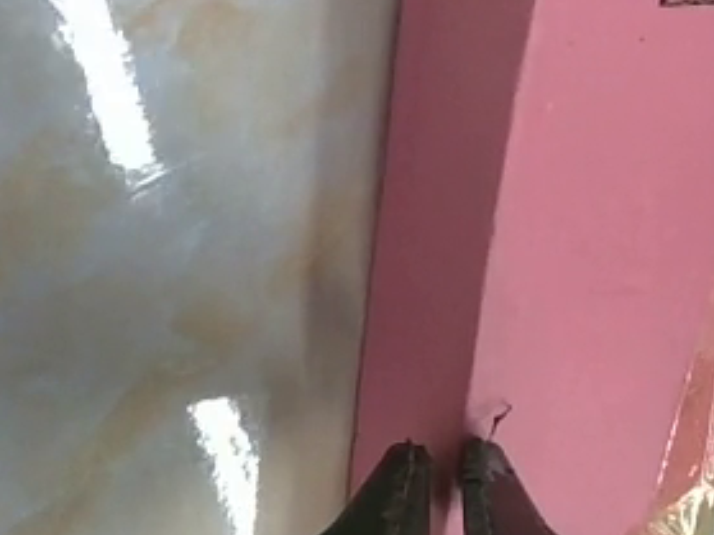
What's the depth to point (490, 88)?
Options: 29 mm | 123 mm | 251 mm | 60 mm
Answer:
123 mm
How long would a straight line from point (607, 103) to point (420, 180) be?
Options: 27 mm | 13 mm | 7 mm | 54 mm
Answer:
27 mm
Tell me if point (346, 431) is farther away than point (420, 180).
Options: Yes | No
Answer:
Yes
